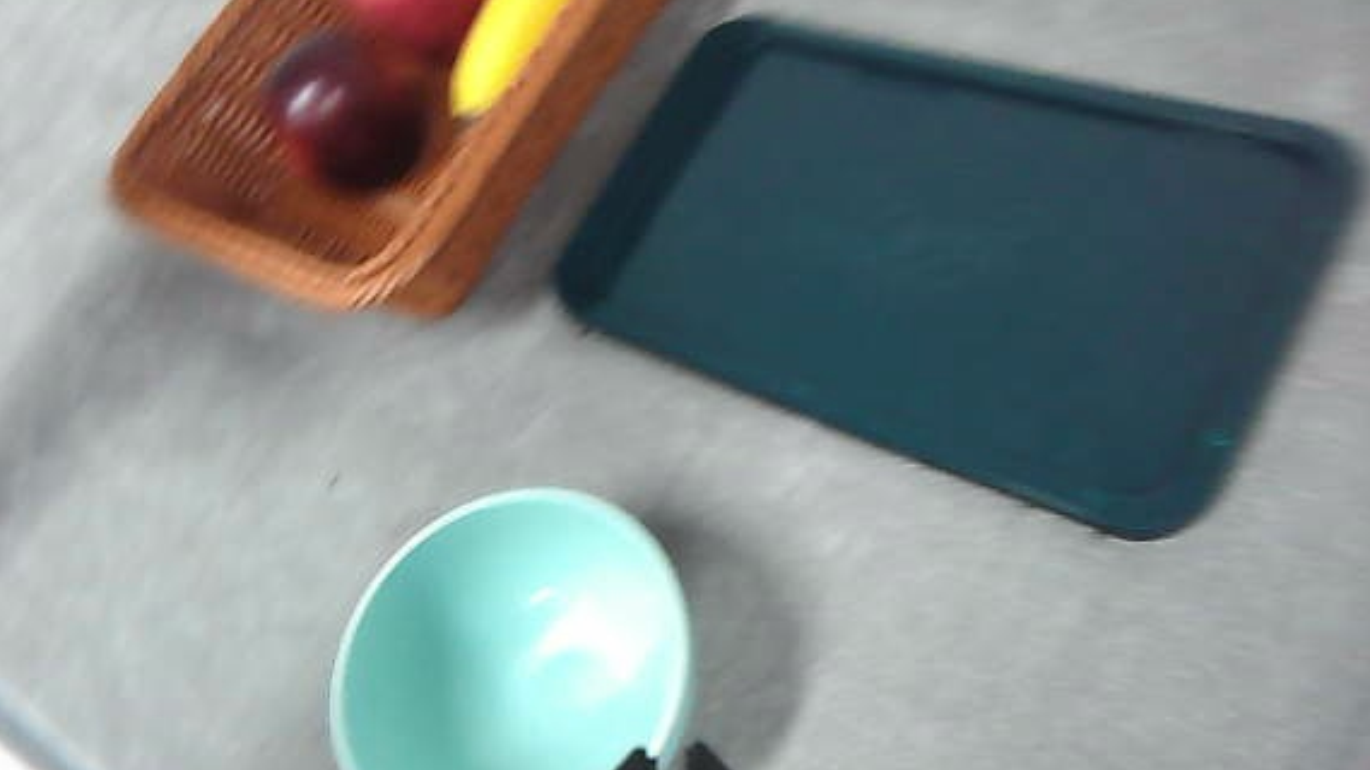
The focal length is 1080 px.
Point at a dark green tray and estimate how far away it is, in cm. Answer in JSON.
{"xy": [969, 258], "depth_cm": 39.8}
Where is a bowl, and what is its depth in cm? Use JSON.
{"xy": [516, 672], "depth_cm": 39.3}
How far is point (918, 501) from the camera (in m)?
0.372
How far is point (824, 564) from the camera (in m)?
0.374
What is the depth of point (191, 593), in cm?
46.1
